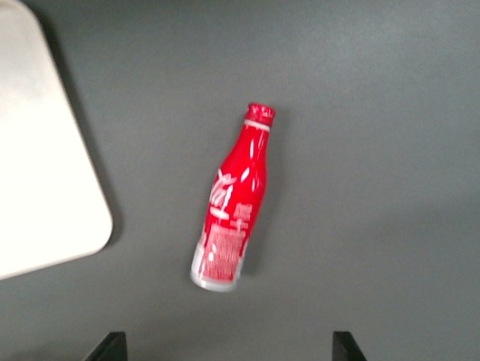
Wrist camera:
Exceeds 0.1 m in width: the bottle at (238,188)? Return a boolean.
False
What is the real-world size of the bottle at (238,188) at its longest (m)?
0.187 m
